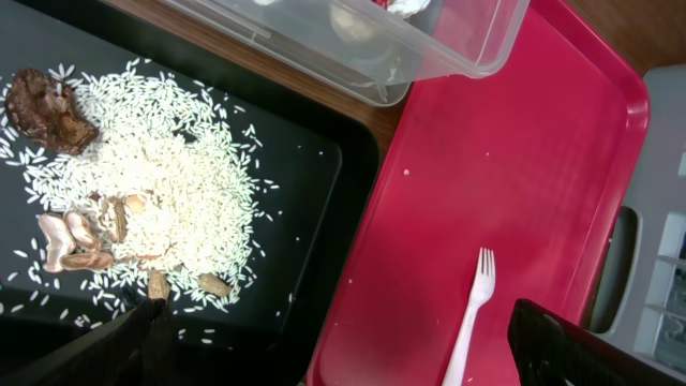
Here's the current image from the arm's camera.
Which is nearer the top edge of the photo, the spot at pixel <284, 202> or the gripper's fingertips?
The spot at pixel <284, 202>
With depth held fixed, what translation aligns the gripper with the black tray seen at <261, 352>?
0.059 m to the left, then 0.140 m down
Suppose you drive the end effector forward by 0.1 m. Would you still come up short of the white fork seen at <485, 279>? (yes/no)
Yes
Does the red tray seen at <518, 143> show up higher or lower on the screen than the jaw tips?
Higher
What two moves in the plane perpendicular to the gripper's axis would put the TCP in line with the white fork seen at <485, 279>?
0.133 m to the right, then 0.144 m down
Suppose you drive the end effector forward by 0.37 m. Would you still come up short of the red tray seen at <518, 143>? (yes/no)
No
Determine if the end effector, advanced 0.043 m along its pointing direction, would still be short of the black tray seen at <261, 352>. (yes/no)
Yes
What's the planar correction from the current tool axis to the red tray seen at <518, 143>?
0.167 m to the right, then 0.030 m down
